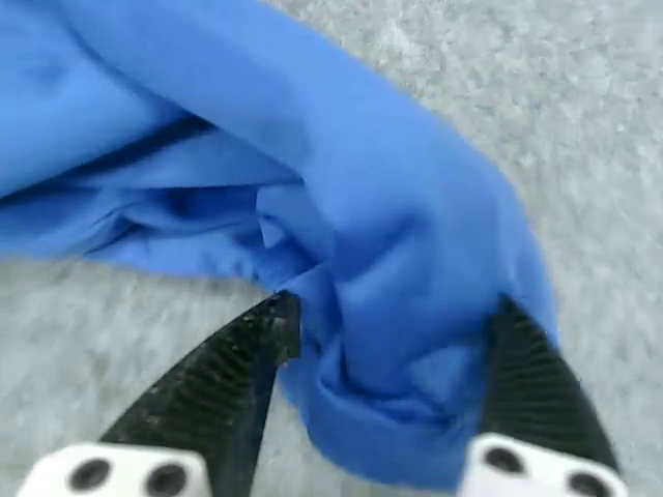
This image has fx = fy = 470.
<question>Estimate the camera's range to the spot at (242, 223). Answer in mm.</question>
<answer>About 145 mm</answer>
<question>is the spot at (87, 316) further away than 400 mm from cam</question>
<answer>Nope</answer>
<question>What's farther from the viewpoint: the spot at (617, 405) or the spot at (546, 414)?</question>
<answer>The spot at (617, 405)</answer>
<question>Can you estimate how far the spot at (137, 303) is from the spot at (122, 243), in mm?</question>
<answer>About 24 mm</answer>
<question>Of the spot at (182, 402) and the spot at (122, 243), which sits deeper in the scene?</question>
<answer>The spot at (122, 243)</answer>
